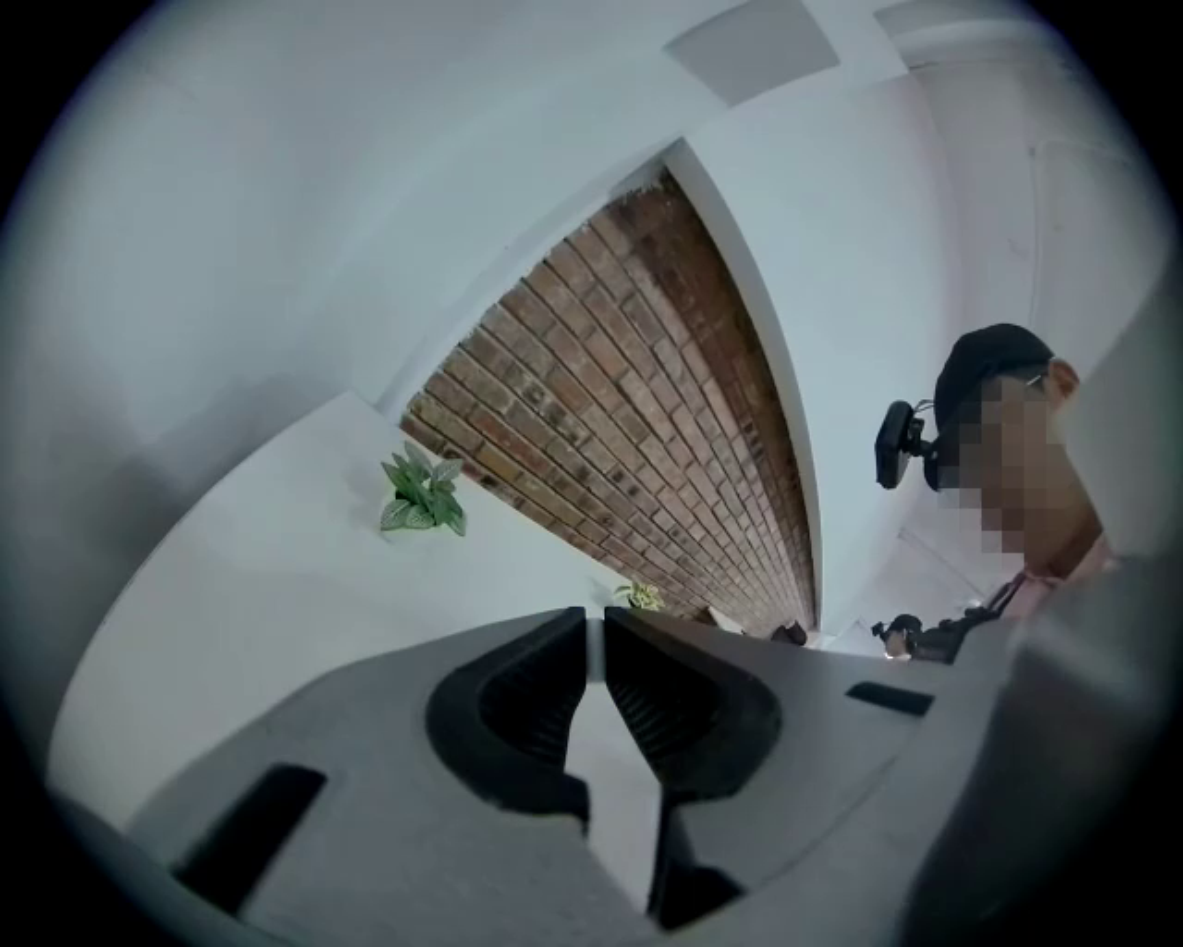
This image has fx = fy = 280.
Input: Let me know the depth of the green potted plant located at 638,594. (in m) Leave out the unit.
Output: 0.460
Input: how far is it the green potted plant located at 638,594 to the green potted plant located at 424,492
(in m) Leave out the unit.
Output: 0.388
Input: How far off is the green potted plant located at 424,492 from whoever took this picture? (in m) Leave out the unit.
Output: 0.204
